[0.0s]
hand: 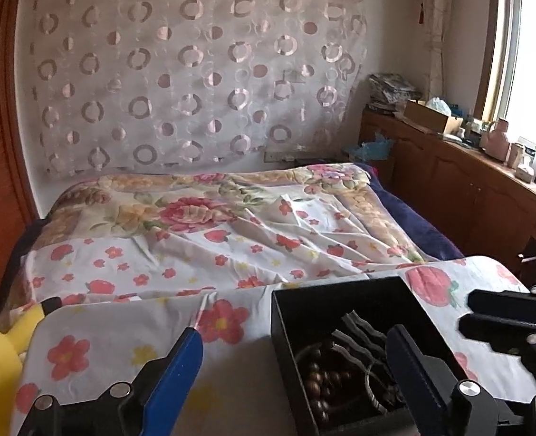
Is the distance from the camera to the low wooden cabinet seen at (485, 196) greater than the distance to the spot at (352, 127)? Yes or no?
no
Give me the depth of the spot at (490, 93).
140 cm
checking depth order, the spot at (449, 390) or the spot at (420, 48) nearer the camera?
the spot at (449, 390)
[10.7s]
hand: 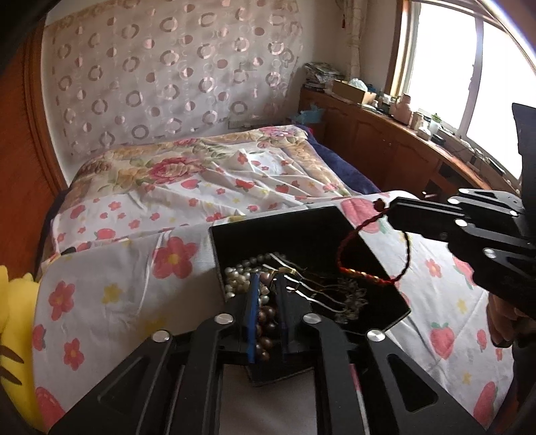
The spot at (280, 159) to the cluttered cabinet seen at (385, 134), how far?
86 cm
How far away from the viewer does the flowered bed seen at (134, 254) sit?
20 cm
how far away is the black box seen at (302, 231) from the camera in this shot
20 cm
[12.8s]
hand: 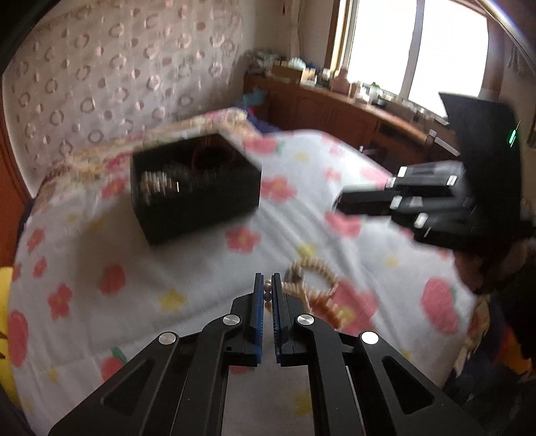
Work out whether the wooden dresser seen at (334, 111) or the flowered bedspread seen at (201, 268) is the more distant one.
the wooden dresser
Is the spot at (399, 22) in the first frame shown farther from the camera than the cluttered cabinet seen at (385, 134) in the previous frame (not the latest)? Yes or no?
yes
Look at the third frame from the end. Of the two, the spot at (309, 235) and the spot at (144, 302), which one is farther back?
the spot at (309, 235)
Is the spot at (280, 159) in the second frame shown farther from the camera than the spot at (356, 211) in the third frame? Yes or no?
yes
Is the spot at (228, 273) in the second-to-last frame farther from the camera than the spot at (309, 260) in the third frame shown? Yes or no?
no
